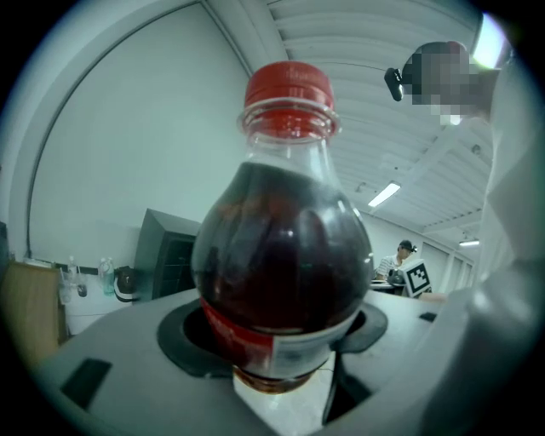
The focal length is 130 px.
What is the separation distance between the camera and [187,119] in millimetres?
740

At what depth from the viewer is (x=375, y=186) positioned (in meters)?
2.637

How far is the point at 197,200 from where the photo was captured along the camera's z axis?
108.8 cm

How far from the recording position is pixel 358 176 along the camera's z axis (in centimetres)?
263.4

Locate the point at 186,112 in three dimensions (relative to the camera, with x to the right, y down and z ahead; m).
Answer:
(-0.666, -0.809, 0.707)

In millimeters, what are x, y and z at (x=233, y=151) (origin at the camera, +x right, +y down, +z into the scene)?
(-434, -728, 1272)

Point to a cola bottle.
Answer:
(280,273)

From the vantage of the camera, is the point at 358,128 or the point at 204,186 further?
the point at 358,128

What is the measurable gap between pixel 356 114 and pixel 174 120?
2.119 meters

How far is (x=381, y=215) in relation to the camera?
3744 millimetres

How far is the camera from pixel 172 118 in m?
0.640

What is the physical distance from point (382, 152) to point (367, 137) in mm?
409

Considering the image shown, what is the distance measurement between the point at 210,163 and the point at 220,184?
0.249 metres

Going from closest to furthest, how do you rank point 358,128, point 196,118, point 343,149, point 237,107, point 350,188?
point 196,118
point 237,107
point 358,128
point 343,149
point 350,188

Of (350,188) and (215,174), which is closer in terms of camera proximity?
(215,174)

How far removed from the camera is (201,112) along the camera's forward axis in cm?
80.4

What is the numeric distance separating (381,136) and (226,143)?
86.51 inches

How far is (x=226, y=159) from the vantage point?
123.5 cm
